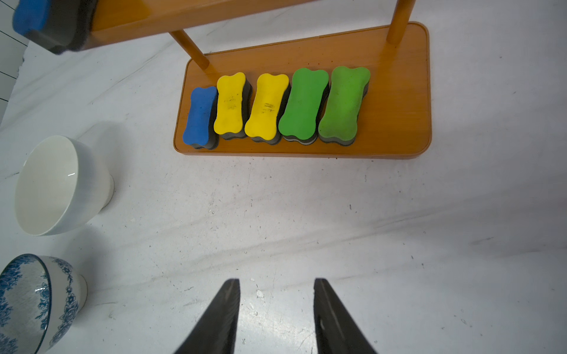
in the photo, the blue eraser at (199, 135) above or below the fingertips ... above
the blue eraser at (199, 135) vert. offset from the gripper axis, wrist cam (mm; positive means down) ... -23
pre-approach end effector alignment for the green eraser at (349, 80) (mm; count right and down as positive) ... 70, -80
